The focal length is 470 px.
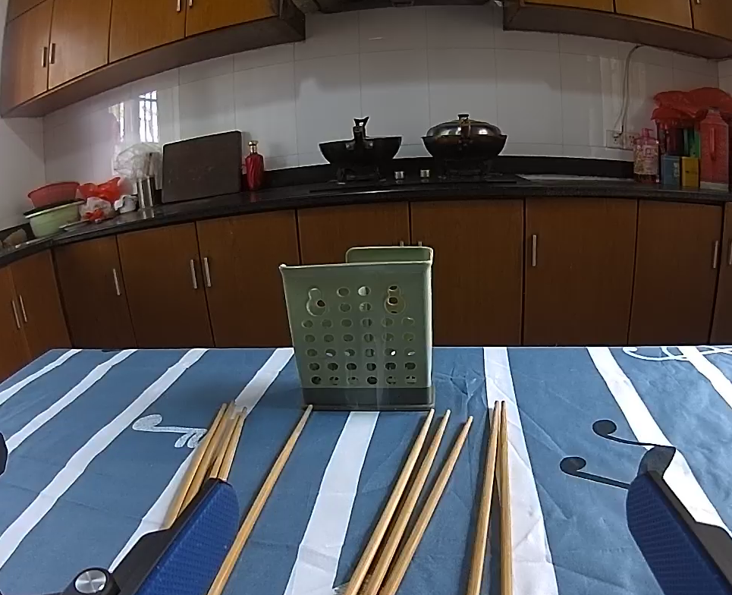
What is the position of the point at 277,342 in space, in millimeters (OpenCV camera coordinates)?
(-321, 157, 1666)

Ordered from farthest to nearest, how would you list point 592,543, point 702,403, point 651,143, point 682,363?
point 651,143 > point 682,363 > point 702,403 > point 592,543

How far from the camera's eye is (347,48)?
1.878 m

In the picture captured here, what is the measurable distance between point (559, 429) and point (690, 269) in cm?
145.8

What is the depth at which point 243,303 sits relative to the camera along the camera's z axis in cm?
163.6

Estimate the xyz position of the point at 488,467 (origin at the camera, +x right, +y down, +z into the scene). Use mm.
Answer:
(89, 125, 322)

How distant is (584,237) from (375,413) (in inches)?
50.27

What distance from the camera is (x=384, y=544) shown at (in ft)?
0.867

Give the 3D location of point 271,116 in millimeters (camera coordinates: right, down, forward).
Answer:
(-442, -820, 1993)

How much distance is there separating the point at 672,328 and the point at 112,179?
102.62 inches

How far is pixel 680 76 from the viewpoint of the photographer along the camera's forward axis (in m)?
1.681

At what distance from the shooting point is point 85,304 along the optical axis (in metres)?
1.725

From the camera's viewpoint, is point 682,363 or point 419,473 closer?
point 419,473

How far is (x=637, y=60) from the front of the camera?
170.2 centimetres

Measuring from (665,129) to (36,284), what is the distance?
8.972ft

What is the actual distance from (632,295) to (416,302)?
1.394 meters

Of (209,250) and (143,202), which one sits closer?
(209,250)

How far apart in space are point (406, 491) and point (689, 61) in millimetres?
2392

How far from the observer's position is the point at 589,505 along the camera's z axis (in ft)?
0.888

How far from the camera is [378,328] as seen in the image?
1.334 feet

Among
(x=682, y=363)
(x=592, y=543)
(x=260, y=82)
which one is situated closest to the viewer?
(x=592, y=543)

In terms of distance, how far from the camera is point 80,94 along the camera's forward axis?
1928 mm

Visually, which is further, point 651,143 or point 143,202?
point 143,202
